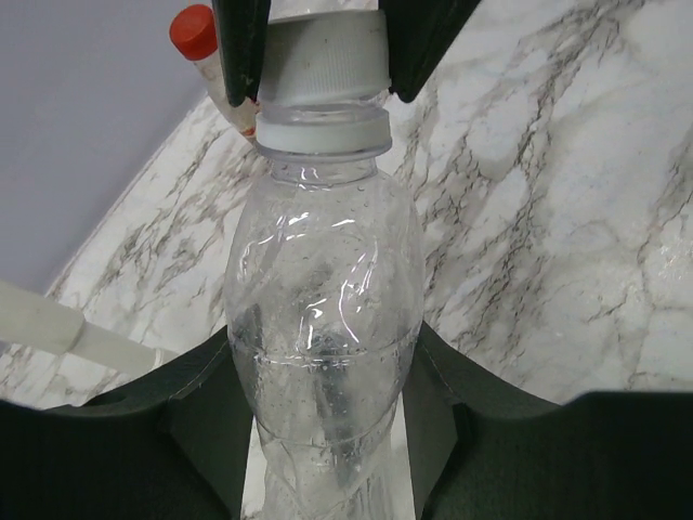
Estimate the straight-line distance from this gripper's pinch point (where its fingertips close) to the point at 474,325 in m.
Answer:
0.174

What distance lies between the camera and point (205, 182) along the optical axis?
485 millimetres

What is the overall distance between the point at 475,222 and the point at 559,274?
70 millimetres

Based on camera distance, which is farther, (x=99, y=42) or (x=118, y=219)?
(x=118, y=219)

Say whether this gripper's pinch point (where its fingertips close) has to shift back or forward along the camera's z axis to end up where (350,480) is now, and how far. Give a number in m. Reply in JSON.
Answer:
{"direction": "back", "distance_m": 0.033}

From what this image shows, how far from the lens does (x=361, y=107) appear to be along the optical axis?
88 mm

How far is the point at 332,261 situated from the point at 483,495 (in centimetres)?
5.3

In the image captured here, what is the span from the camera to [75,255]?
22.10 inches

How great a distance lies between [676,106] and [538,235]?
124 millimetres

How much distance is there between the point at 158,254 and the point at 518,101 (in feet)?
1.302

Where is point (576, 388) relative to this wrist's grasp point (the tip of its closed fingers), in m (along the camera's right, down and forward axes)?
(0.143, 0.055, 0.105)

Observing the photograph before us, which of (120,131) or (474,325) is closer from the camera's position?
(474,325)

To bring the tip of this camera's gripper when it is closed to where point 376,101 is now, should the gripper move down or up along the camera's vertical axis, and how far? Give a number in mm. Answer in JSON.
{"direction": "up", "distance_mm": 54}

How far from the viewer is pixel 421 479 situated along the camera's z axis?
0.312 ft

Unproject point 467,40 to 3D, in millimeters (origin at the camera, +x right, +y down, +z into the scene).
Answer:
(107, -205, 385)

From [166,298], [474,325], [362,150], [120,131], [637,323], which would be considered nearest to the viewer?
[362,150]

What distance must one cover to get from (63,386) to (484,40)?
0.566 meters

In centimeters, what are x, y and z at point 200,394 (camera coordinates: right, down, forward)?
(-2.8, 2.5, 8.0)

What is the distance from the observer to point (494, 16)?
1.248 ft

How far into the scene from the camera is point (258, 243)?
0.314 feet

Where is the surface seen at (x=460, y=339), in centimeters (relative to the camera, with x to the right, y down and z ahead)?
(7.7, 5.2, 29.5)

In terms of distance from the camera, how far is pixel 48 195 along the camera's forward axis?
0.518m

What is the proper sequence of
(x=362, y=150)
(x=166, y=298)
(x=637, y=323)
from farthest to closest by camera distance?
(x=166, y=298) > (x=637, y=323) > (x=362, y=150)

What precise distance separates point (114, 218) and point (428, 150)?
16.41 inches

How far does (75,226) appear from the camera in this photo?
558 millimetres

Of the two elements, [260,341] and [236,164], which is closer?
[260,341]

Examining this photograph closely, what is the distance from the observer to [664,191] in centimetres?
26.9
